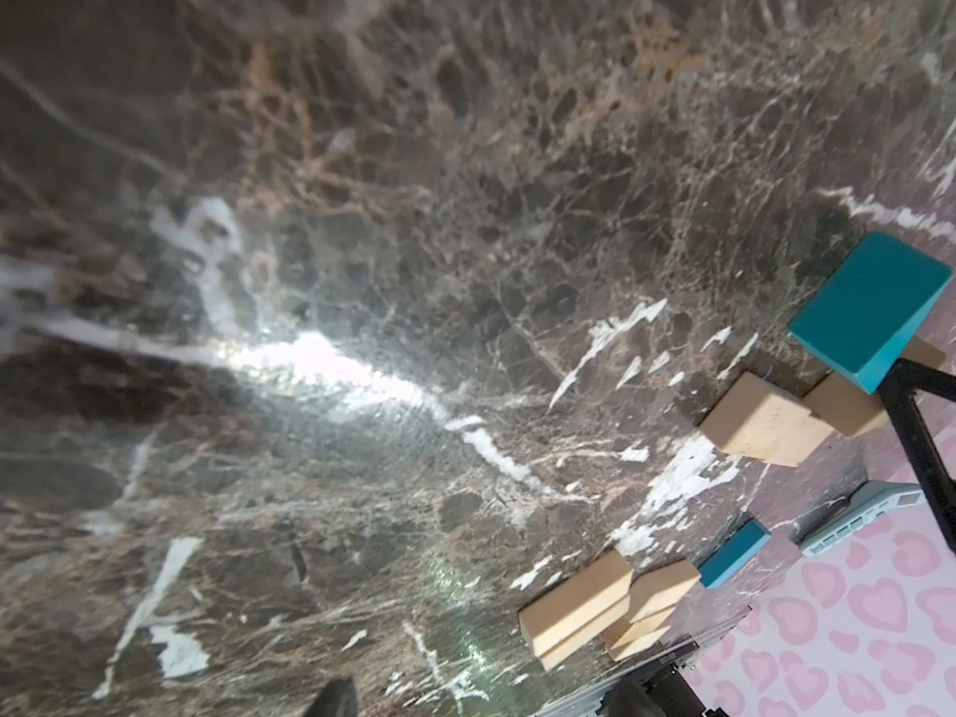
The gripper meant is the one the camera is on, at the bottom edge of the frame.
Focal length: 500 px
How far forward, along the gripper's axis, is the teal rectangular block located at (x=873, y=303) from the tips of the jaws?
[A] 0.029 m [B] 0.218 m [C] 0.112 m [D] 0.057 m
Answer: [C] 0.112 m
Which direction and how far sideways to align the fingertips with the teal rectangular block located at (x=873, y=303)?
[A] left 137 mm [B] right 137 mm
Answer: [B] right 137 mm
